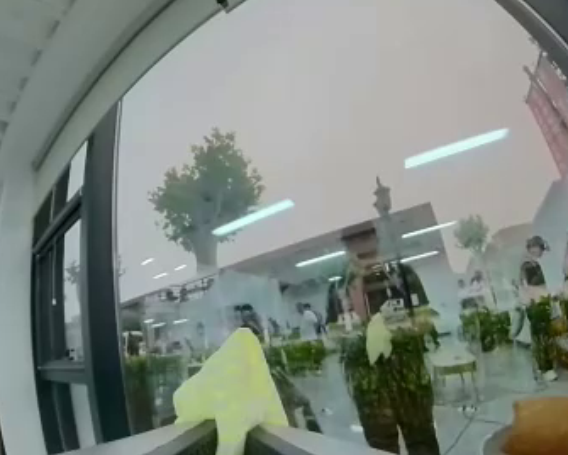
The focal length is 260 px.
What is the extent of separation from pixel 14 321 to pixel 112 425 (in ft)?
3.595

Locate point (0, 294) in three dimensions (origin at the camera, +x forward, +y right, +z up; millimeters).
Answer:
(948, -1697, -293)

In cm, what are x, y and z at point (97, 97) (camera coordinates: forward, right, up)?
(111.3, -92.0, 73.8)

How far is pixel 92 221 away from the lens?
34.85 inches

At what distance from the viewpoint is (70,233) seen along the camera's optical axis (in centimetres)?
105.5

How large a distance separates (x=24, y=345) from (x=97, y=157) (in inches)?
48.35

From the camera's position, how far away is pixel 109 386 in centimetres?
66.2

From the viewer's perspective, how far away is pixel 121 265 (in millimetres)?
932

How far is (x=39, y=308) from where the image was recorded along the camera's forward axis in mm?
1061

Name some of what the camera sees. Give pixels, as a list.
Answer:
- cloth (228, 376)

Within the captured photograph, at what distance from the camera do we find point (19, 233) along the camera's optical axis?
118.7cm

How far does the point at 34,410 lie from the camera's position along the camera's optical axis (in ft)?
2.631

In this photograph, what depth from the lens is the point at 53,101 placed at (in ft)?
3.844

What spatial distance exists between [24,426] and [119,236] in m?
1.341
